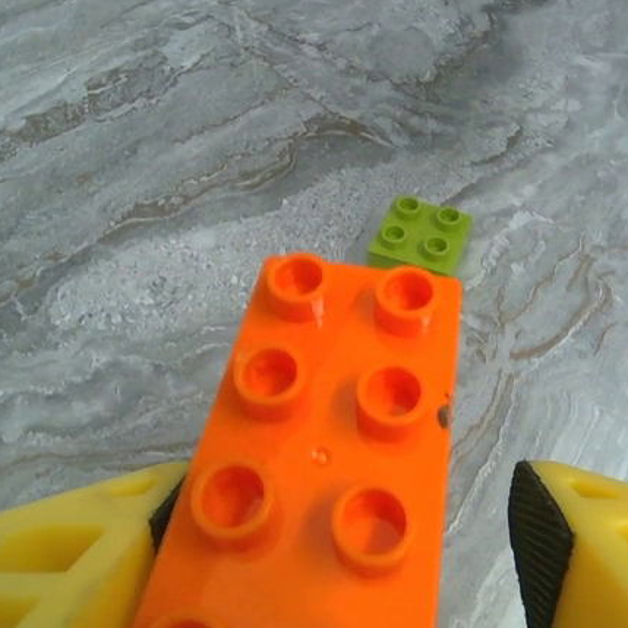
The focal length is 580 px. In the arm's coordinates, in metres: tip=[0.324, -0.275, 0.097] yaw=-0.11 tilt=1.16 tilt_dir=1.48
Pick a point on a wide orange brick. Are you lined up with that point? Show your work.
Wide orange brick: at (331, 438)
Spot straight below the gripper: (360, 493)
Offset right in the image ≈ -0.003 m
Offset up in the image ≈ -0.002 m
Image right, in the arm's axes = (cos(yaw), sin(yaw)) = (cos(-0.11), sin(-0.11)) = (0.994, -0.110)
Image up, in the arm's axes = (-sin(yaw), cos(yaw)) = (0.110, 0.994)
Move = offset right × image right + offset up × image up = -0.003 × (0.994, -0.110) + (-0.002) × (0.110, 0.994) = (-0.003, -0.002) m
New position = tip + move = (0.324, -0.275) + (-0.003, -0.002) = (0.321, -0.277) m
Length of the move = √((-0.003)² + (-0.002)²) = 0.004 m
Lined up (within 0.02 m)? 0.004 < 0.02, so yes
